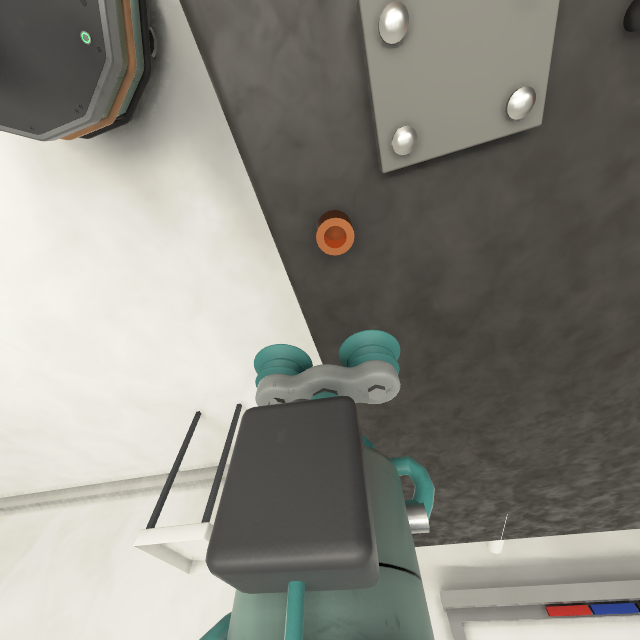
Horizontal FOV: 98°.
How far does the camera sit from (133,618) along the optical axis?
5.161 feet

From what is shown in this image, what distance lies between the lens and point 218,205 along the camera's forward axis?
102.7 cm

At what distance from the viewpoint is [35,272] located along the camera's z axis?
1193 mm

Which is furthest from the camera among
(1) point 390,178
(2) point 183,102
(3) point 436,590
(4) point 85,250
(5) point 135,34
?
(3) point 436,590

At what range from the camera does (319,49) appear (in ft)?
0.755

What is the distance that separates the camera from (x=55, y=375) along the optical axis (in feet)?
5.138

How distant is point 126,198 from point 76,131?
12.44 inches

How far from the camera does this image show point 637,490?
0.684 m

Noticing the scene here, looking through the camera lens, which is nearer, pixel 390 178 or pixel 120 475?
pixel 390 178

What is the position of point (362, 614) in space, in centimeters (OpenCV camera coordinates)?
(0.9, 6.1, 5.8)

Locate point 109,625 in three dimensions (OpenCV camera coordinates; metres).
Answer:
(-1.192, 1.730, 1.579)

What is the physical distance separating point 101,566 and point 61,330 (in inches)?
65.15

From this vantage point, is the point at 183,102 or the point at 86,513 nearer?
the point at 183,102

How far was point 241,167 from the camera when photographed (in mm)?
954

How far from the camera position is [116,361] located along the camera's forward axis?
149.8 centimetres

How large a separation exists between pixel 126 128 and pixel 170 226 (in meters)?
0.314

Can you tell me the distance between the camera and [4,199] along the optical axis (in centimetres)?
102.1

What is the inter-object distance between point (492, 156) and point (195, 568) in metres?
2.042

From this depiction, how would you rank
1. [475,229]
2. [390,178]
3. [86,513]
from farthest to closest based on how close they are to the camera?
[86,513], [475,229], [390,178]

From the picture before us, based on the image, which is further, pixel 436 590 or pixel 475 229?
pixel 436 590

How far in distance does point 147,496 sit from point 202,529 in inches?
54.88

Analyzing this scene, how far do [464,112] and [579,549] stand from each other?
1970 mm

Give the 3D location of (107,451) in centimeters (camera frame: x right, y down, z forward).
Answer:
(-154.9, 95.8, 203.2)
